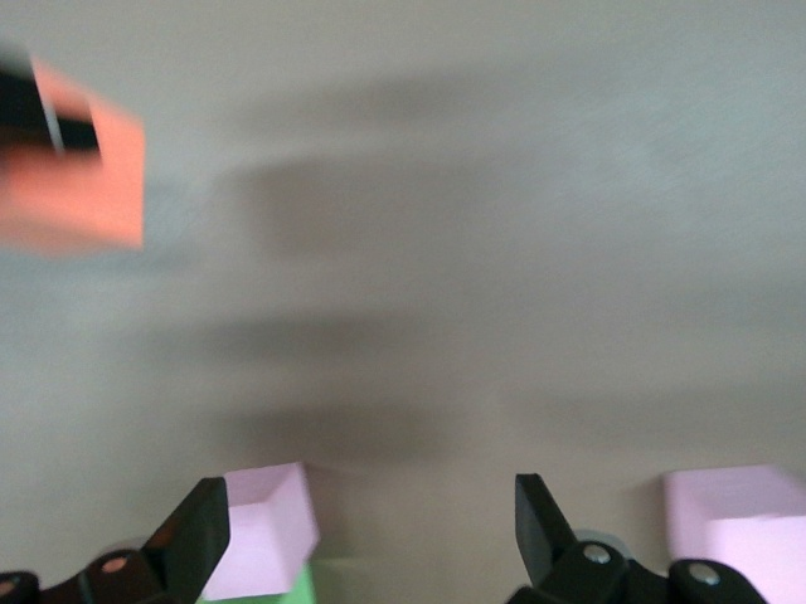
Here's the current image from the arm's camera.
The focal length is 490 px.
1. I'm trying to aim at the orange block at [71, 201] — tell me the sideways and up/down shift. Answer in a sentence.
Move 13.4 cm to the left and 9.8 cm up.
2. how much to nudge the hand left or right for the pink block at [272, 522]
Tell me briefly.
7.1 cm to the left or so.
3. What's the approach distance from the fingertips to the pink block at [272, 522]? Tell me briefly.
12.8 cm in the pointing direction.
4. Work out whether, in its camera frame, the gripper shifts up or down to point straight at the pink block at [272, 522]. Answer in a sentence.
The answer is down.
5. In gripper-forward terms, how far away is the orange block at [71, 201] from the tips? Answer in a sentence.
The orange block at [71, 201] is 5.8 cm ahead.
